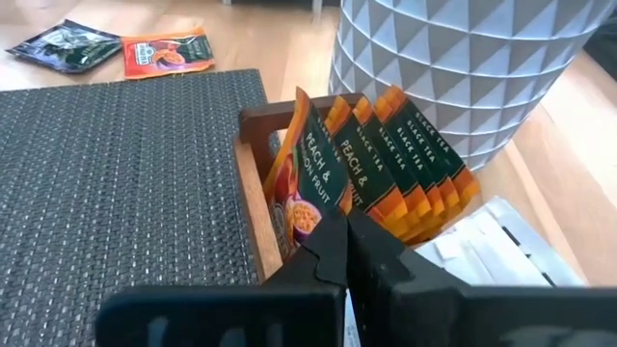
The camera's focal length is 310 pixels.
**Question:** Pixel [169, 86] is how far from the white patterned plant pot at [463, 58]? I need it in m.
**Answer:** ~0.22 m

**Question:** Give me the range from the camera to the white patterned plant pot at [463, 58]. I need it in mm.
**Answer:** ~137 mm

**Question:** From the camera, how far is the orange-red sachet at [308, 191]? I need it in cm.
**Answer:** ~13 cm

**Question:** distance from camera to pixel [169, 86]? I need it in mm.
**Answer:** ~263 mm

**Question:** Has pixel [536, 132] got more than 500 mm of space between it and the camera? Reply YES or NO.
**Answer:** NO

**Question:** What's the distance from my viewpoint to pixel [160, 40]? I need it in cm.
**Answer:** ~30 cm

